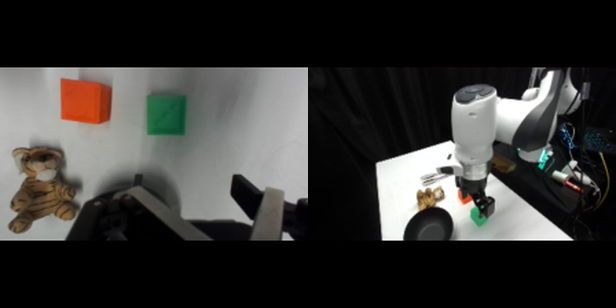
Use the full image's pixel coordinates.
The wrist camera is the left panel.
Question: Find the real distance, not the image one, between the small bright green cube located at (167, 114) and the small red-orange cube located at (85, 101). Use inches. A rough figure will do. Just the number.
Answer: 4

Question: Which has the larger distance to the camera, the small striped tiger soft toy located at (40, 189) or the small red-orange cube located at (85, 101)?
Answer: small striped tiger soft toy

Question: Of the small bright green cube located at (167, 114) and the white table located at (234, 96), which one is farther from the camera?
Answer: white table

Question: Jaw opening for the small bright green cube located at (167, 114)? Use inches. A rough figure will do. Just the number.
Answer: 2

